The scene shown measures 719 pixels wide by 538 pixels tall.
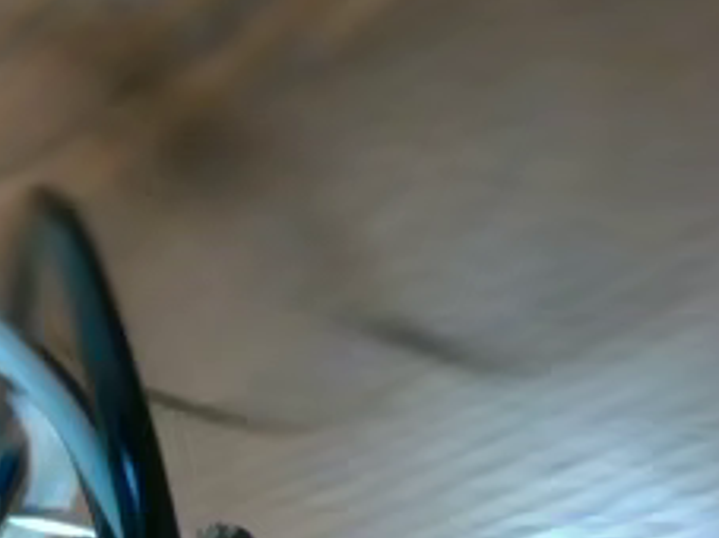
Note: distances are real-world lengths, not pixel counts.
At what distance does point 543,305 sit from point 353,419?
53 millimetres

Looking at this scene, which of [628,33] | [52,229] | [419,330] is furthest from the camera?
[52,229]

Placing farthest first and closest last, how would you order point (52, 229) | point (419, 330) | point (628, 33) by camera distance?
point (52, 229), point (419, 330), point (628, 33)

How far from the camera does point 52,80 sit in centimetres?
26.1

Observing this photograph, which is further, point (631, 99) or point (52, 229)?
point (52, 229)

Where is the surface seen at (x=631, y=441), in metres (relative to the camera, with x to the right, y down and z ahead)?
(0.056, 0.037, 0.237)

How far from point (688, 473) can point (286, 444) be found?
0.091 meters

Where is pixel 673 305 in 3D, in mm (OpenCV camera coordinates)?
(62, 8, 229)

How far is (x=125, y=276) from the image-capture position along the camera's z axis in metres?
0.267

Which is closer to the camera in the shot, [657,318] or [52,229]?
[657,318]

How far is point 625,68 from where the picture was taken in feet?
0.728

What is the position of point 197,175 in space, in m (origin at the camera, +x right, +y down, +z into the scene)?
(-0.041, -0.023, 0.254)

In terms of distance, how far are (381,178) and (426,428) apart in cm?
6.0

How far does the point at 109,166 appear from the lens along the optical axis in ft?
0.858

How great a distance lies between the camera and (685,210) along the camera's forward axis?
0.736ft

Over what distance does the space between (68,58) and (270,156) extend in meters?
0.061

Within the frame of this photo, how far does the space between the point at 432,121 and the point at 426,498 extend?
0.089 meters

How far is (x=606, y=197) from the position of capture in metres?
0.228

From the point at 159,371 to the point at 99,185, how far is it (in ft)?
0.171

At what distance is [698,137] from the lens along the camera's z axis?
22.1cm

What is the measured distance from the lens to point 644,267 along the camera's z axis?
22.9cm

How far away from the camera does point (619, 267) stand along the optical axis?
0.756 feet
